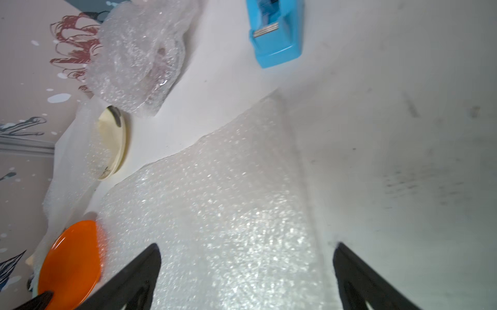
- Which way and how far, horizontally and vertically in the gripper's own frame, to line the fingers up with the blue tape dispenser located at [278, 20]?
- right 0.028 m; up 0.119 m
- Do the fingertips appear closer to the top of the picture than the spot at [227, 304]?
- yes
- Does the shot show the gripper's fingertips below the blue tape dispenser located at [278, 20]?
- yes
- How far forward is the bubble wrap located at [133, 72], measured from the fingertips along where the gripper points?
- about 0.222 m
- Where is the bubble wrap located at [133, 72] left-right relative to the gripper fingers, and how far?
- left 0.173 m
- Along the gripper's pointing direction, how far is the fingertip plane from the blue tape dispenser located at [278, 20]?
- about 0.132 m
